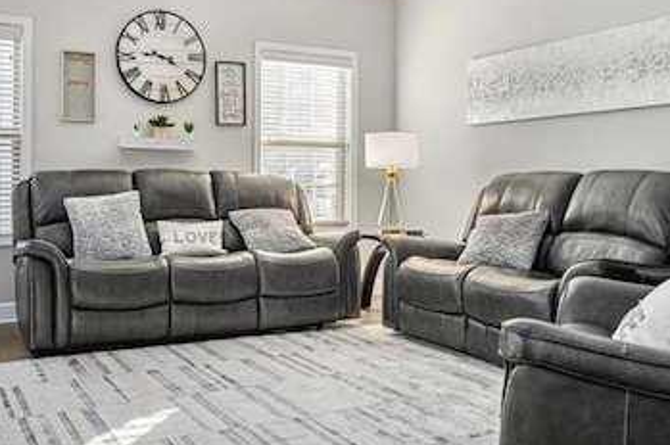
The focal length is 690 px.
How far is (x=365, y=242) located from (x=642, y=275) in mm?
3222

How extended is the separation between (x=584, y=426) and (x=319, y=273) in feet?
10.1

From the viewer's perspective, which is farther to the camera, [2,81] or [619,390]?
[2,81]

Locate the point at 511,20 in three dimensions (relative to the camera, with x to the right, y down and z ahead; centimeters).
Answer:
(130, -151, 521)

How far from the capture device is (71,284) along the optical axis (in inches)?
150

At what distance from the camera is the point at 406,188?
20.7 feet

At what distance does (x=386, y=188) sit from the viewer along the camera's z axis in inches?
248

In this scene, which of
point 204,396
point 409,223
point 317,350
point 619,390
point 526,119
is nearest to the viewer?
point 619,390

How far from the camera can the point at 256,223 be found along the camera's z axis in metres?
4.87

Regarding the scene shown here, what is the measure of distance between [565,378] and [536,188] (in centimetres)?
304

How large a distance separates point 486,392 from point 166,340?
1916 millimetres

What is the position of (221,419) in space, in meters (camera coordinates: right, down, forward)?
(-0.49, 0.83, 2.95)

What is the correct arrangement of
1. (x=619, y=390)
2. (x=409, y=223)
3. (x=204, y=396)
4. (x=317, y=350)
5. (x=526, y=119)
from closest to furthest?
1. (x=619, y=390)
2. (x=204, y=396)
3. (x=317, y=350)
4. (x=526, y=119)
5. (x=409, y=223)

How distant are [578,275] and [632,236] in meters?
0.77

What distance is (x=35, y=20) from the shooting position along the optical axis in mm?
4679

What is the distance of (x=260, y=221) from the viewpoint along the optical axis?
4883mm

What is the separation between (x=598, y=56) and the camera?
15.0 feet

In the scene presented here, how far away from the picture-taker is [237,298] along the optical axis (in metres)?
4.37

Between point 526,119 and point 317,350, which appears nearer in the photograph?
point 317,350

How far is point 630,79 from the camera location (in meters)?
4.41

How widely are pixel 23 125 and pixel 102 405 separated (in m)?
2.51

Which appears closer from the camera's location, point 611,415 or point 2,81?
point 611,415

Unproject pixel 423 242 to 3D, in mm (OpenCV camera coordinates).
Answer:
(563, 123, 4641)
